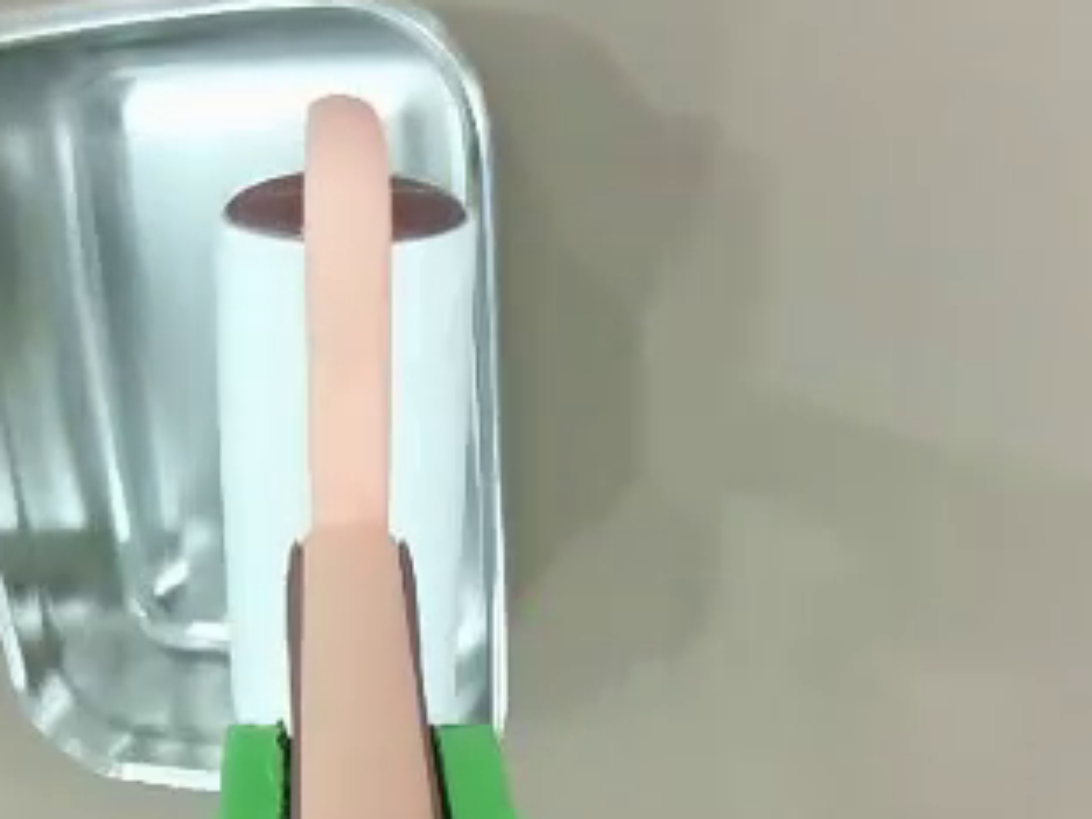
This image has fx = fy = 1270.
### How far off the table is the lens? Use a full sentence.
The lens's height over the table is 293 millimeters.

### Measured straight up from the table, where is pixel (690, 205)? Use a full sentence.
Pixel (690, 205) is 0 millimeters above the table.

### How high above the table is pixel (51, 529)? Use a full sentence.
Measured up from the table, pixel (51, 529) is at 32 millimeters.

